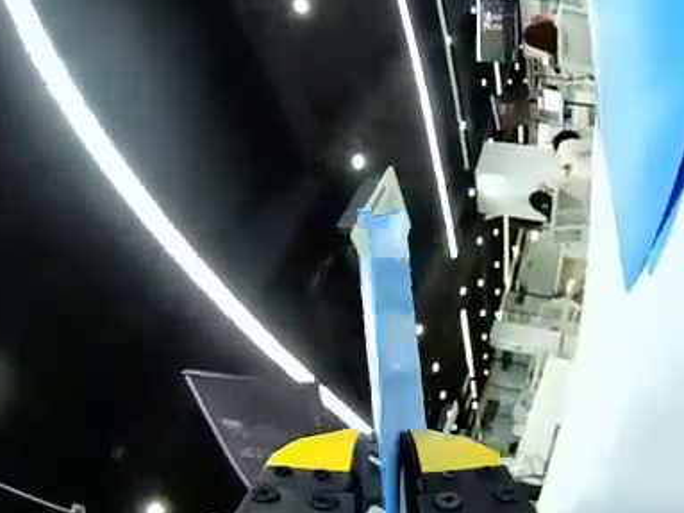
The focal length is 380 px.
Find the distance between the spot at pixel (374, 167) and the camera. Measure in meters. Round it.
3.8 metres.
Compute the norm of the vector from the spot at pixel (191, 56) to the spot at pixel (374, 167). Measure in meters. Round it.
2.2 metres.
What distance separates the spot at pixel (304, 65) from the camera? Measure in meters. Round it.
2.8 metres.
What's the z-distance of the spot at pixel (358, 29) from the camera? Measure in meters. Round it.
3.2 metres.
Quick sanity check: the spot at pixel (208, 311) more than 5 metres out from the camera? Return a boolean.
False
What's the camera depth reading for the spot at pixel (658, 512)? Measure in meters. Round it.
0.1 metres.
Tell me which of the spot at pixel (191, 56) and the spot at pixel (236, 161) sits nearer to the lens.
The spot at pixel (191, 56).
